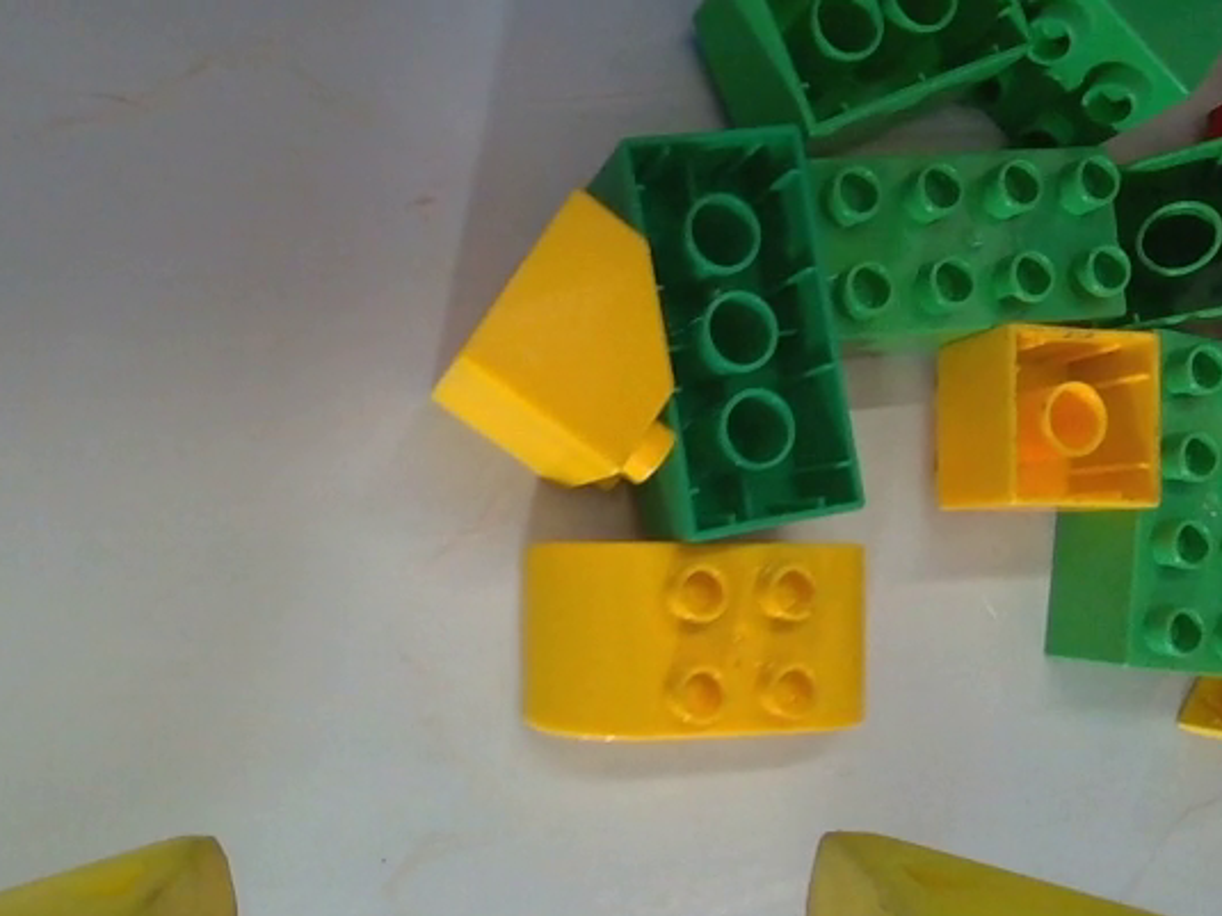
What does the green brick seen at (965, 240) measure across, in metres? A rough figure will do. 0.03 metres
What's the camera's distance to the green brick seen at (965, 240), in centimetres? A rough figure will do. 15 centimetres
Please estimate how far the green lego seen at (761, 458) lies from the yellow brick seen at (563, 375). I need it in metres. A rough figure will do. 0.04 metres
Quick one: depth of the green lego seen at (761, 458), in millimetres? 146 millimetres
